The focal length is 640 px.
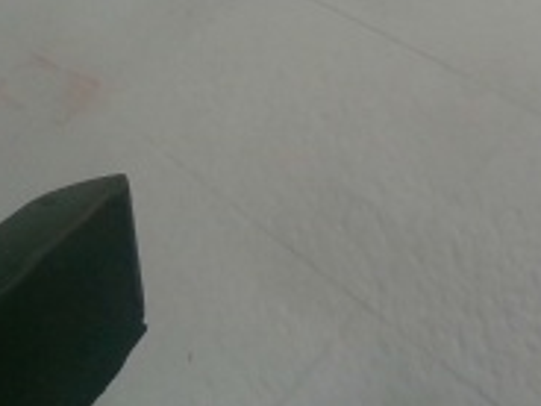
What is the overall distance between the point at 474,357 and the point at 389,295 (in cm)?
3.2

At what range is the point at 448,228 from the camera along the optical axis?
7.97 inches

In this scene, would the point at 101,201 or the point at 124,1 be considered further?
the point at 124,1

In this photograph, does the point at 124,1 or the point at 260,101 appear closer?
the point at 260,101

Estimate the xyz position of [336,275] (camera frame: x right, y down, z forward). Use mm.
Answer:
(22, 23, 206)

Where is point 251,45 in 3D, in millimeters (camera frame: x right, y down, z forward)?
(-7, -66, 269)

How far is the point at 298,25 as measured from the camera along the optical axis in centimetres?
26.8

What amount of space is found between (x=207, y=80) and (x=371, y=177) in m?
0.085

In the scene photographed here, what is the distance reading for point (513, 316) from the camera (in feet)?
0.599

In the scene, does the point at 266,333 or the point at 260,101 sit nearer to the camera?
the point at 266,333

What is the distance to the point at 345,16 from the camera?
264 mm

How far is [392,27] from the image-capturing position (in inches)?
9.99

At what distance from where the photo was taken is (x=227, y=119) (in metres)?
0.252

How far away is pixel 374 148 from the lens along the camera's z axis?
226 millimetres

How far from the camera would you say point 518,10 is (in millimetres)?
241

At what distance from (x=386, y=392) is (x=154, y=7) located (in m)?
0.201

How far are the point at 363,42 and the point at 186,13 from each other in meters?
0.084

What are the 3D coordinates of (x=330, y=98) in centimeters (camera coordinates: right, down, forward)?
(2.3, -4.0, 24.3)

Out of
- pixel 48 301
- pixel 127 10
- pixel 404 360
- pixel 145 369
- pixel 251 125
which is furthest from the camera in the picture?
pixel 127 10

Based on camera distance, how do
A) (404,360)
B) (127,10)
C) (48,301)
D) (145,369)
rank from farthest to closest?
(127,10) → (145,369) → (404,360) → (48,301)

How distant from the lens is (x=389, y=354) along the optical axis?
0.619 feet

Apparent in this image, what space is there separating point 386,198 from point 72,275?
15.1cm

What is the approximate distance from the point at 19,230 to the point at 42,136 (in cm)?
20.7
